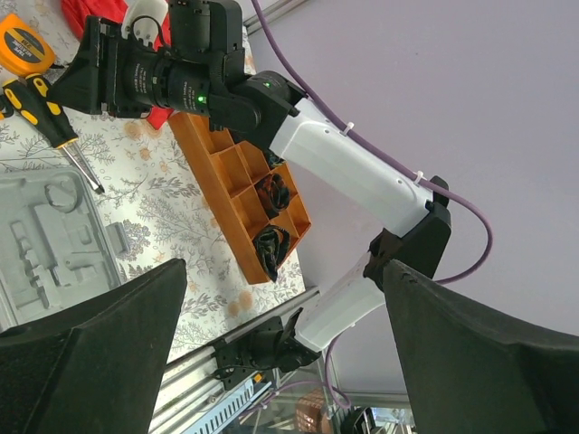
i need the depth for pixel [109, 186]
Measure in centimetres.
48.6 cm.
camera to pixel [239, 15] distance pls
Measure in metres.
0.347 m.
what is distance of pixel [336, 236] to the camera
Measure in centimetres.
90.6 cm.
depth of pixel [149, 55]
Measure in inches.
14.7 in.
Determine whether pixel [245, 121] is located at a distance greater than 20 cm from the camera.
Yes.
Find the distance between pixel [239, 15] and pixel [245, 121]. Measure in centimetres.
10.6 cm.
